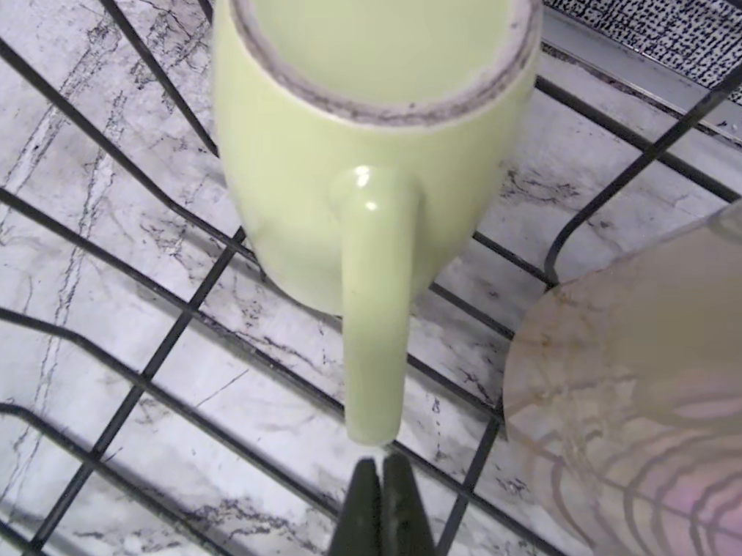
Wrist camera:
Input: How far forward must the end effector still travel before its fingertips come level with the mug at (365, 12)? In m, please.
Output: Roughly 0.025 m.
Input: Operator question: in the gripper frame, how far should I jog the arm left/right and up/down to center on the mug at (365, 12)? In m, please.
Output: 0.003 m to the left / 0.079 m up.
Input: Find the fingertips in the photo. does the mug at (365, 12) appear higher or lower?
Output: Higher.
